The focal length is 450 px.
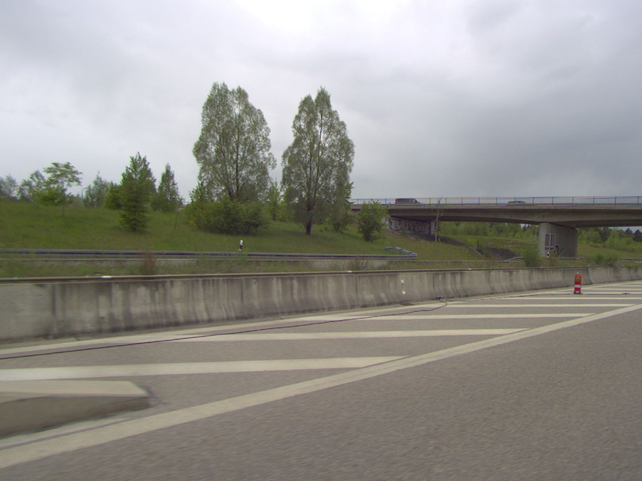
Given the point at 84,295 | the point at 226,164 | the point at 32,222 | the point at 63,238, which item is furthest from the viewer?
the point at 226,164

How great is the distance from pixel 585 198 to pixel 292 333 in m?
67.5

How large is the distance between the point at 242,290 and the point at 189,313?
1300 mm

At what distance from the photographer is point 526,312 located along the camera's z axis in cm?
1164

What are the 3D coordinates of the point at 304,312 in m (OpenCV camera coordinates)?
(-0.39, 1.58, 10.23)

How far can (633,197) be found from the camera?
201ft

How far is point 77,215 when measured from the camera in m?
34.4

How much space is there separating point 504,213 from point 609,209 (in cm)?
1353

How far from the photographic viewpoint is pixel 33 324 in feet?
22.2

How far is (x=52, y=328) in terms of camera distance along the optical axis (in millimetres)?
6867

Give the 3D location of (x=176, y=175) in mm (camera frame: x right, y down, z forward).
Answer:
(-21178, -9071, 65963)

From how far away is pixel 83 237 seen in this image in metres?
28.1

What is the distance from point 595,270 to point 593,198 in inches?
1801

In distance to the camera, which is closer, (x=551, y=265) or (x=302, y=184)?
(x=551, y=265)

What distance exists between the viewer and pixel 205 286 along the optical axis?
8.81 metres

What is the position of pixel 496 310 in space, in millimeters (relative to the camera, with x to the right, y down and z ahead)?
(4603, 1764, 11902)

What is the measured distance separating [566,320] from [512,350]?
4411mm

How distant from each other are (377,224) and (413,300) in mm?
45387

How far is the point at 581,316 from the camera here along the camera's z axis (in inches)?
435

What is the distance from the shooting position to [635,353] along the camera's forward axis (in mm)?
7060

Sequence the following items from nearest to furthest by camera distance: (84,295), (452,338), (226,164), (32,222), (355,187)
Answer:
(84,295), (452,338), (32,222), (226,164), (355,187)

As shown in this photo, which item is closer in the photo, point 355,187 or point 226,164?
point 226,164
